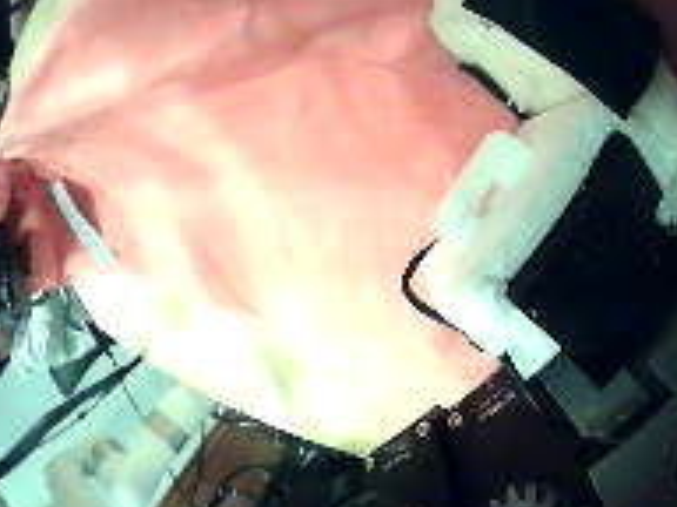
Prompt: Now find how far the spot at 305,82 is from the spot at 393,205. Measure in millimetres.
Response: 74 millimetres

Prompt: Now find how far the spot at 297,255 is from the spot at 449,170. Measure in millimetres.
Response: 103 millimetres

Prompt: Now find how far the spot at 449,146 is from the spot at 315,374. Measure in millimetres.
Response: 220 millimetres

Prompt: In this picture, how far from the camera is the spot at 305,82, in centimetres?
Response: 11.3 centimetres

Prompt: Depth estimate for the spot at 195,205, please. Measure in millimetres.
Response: 171 millimetres

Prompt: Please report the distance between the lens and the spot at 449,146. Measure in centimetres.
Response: 10.8 centimetres

